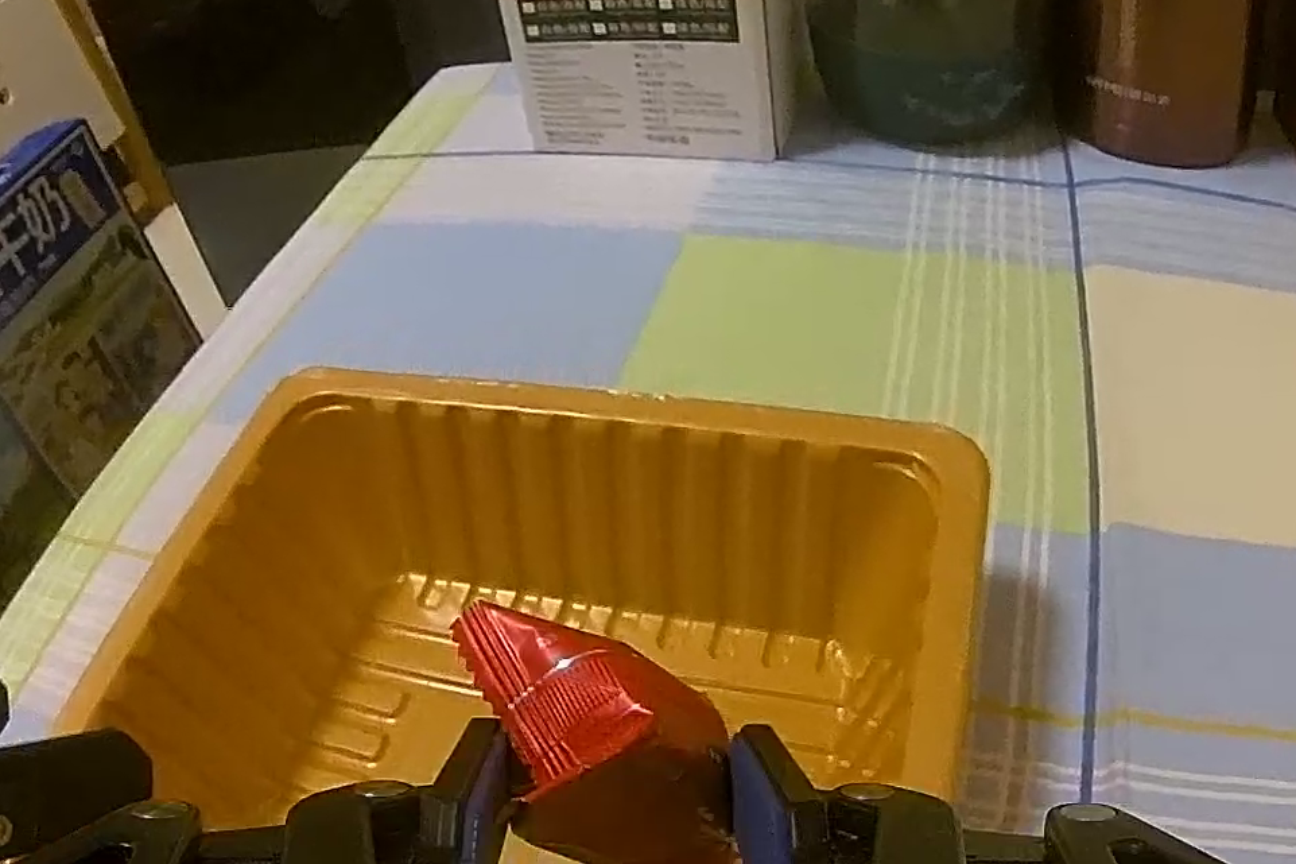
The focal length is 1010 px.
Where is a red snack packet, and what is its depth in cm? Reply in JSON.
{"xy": [625, 750], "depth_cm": 12.5}
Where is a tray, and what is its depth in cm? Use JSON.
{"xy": [798, 561], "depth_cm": 27.5}
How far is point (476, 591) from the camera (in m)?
0.320
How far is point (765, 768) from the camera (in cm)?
11.5
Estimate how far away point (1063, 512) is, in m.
0.305
